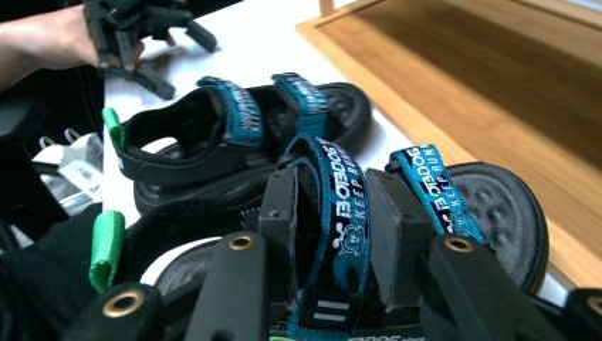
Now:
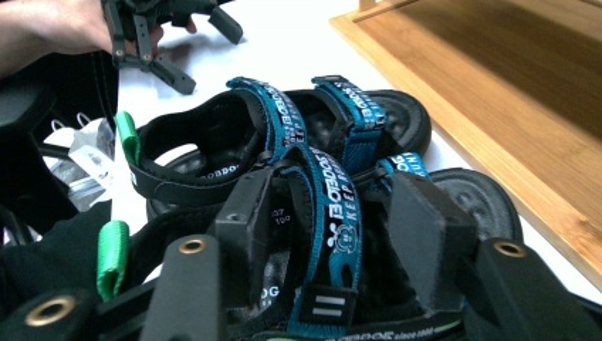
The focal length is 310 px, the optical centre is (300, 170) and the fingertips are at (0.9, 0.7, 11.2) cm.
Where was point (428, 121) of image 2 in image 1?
[368, 105]
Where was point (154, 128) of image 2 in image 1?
[136, 121]
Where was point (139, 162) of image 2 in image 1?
[124, 148]
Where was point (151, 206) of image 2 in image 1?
[137, 191]
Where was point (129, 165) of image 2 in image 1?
[117, 153]
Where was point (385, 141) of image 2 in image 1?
[332, 123]
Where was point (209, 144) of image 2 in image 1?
[186, 137]
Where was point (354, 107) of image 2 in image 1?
[299, 95]
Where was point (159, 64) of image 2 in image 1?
[141, 73]
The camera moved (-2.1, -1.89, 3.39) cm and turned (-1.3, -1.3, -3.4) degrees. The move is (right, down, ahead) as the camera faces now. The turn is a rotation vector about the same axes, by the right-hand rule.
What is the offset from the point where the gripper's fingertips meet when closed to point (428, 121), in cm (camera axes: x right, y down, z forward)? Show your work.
Same point in image 1: (368, 105)
Lens distortion: small
Corrected for the turn = (368, 105) rotated by (1.3, 1.3, 3.4) degrees = (380, 102)
Shift in x = 380 - 428 = -48 px
Pixels from centre = 380 - 300 = 80 px
Depth = (focal length * move right - pixels from centre * move ahead) / shift = (310 * (-2.1) - 80 * 3.39) / (-48) = (-651 - 271.2) / (-48) = -922.2 / (-48) = 19.2 cm
Right of the camera = (x - centre x) * depth / focal length = (428 - 300) * 19.2 / 310 = 7.9 cm
Down from the camera = (y - centre y) * depth / focal length = (121 - 170) * 19.2 / 310 = -3.0 cm
From the fingertips = (right, down, depth) - fingertips = (7.9, -3.0, 19.2) - (0.9, 0.7, 11.2) = (7.0, -3.7, 8.0) cm
Is that point where the fingertips would close? no
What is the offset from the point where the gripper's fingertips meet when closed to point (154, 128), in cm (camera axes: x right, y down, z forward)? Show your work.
Same point in image 1: (136, 121)
Lens distortion: small
Corrected for the turn = (136, 121) rotated by (1.3, 1.3, 3.4) degrees = (148, 105)
Shift in y = 105 - 128 = -23 px
Pixels from centre = 105 - 170 = -65 px
Depth = (focal length * move down - pixels from centre * move ahead) / shift = (310 * (-1.89) - (-65) * 3.39) / (-23) = (-585.9 - (-220.35)) / (-23) = -365.55 / (-23) = 15.9 cm
Right of the camera = (x - centre x) * depth / focal length = (154 - 300) * 15.9 / 310 = -7.5 cm
Down from the camera = (y - centre y) * depth / focal length = (128 - 170) * 15.9 / 310 = -2.2 cm
From the fingertips = (right, down, depth) - fingertips = (-7.5, -2.2, 15.9) - (0.9, 0.7, 11.2) = (-8.4, -2.9, 4.7) cm
Is that point where the fingertips would close? no
